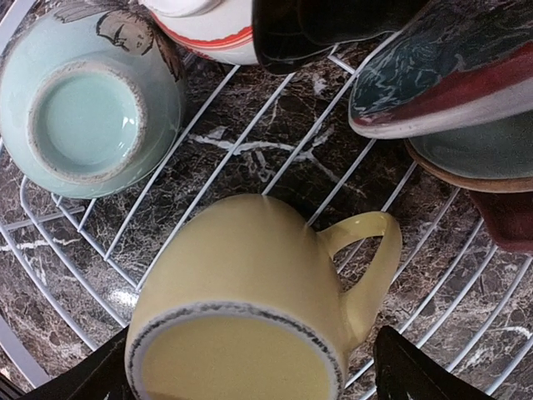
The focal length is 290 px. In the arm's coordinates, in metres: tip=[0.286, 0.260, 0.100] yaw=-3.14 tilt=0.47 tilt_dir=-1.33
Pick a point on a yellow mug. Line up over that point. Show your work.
Yellow mug: pixel (250, 284)
Going straight down, the gripper lands at: (276, 282)
Gap right in the picture: about 0.001 m
Gap up in the picture: about 0.032 m
Picture right, in the arm's axes = (cos(yaw), sin(yaw)) = (cos(-3.14), sin(-3.14)) = (-1.000, -0.002)
Picture up, in the arm's axes = (-sin(yaw), cos(yaw)) = (0.002, -1.000)
Move = gap right * picture right + gap up * picture up = 0.001 * (-1.000, -0.002) + 0.032 * (0.002, -1.000) = (-0.001, -0.032) m
New position = tip + move = (0.286, 0.260) + (-0.001, -0.032) = (0.285, 0.228) m
Distance to move = sqrt((-0.001)^2 + (-0.032)^2) = 0.032 m
Lined up already (within 0.02 m)? 0.032 >= 0.02, so no
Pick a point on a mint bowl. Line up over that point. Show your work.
Mint bowl: pixel (87, 107)
Going straight down, the gripper lands at: (276, 282)
Gap right in the picture: about -0.069 m
Gap up in the picture: about 0.089 m
Picture right, in the arm's axes = (cos(yaw), sin(yaw)) = (cos(-3.14), sin(-3.14)) = (-1.000, -0.002)
Picture up, in the arm's axes = (-sin(yaw), cos(yaw)) = (0.002, -1.000)
Move = gap right * picture right + gap up * picture up = -0.069 * (-1.000, -0.002) + 0.089 * (0.002, -1.000) = (0.069, -0.089) m
New position = tip + move = (0.286, 0.260) + (0.069, -0.089) = (0.355, 0.171) m
Distance to move = sqrt(0.069^2 + (-0.089)^2) = 0.113 m
Lined up already (within 0.02 m)? 0.113 >= 0.02, so no
